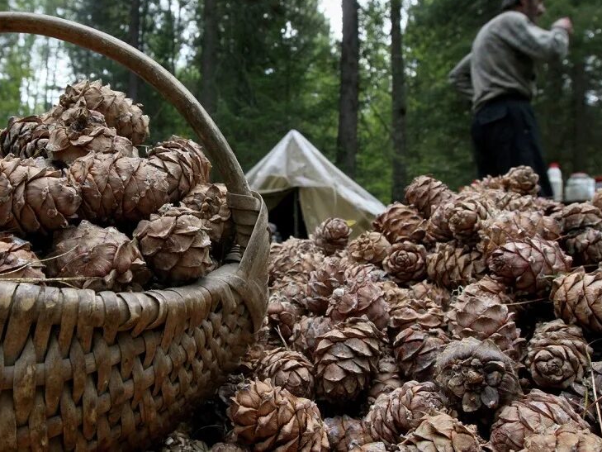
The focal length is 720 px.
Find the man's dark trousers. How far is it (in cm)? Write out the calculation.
Pixel: (508, 139)
Edges: (489, 101), (540, 194)
Size in pixels = √((540 − 489)² + (194 − 101)²) = 106 px
True size ≈ 60.3 cm
Distance from the camera = focal length × true size / size in pixels = 720 × 60.3 / 106 = 409.6 cm
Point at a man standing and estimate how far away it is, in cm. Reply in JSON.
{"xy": [510, 82], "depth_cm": 409.9}
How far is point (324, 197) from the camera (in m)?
4.658
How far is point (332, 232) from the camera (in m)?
2.513
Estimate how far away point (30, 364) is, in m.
1.589
